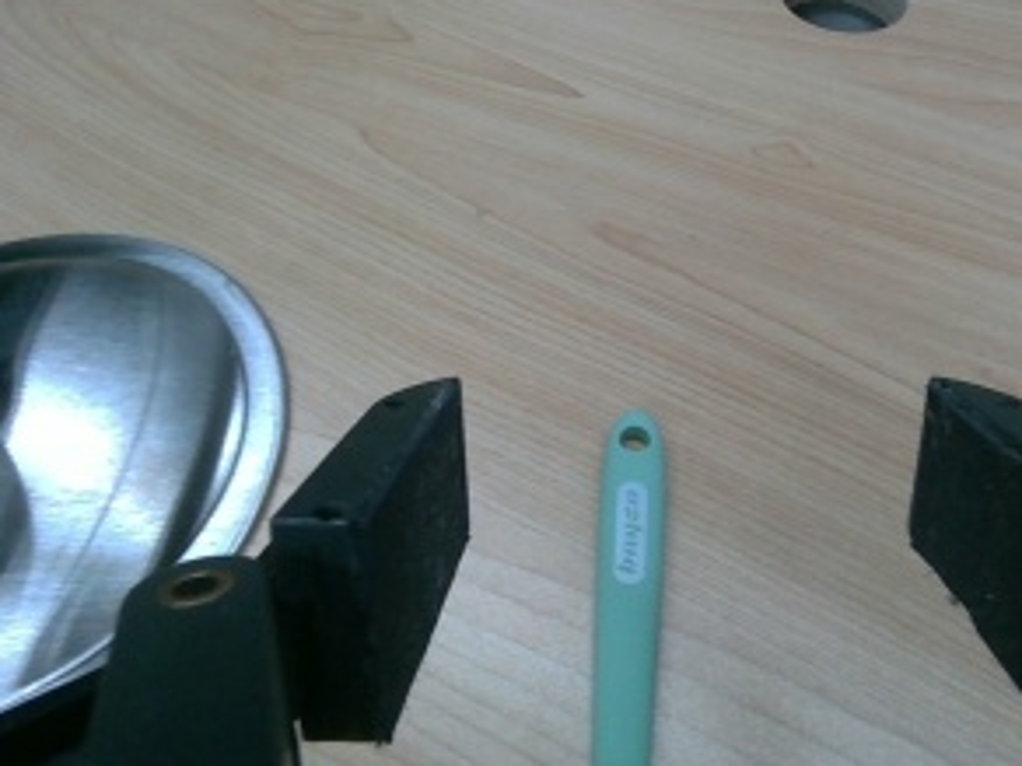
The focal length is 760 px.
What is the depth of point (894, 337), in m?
0.210
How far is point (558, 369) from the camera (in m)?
0.204
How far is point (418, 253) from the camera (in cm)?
22.5
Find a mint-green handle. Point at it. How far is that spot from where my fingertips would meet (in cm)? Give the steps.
Where the fingertips would meet: pixel (688, 425), depth ≈ 11.2 cm
Mint-green handle: pixel (631, 491), depth ≈ 17.7 cm
Ahead = object depth - fingertip depth = 17.7 - 11.2 = 6.5 cm
Right of the fingertips ≈ -0.8 cm
Down from the fingertips ≈ 1.9 cm
Total distance = sqrt(ahead^2 + right^2 + down^2) = sqrt(6.5^2 + (-0.8)^2 + 1.9^2) = 6.8 cm
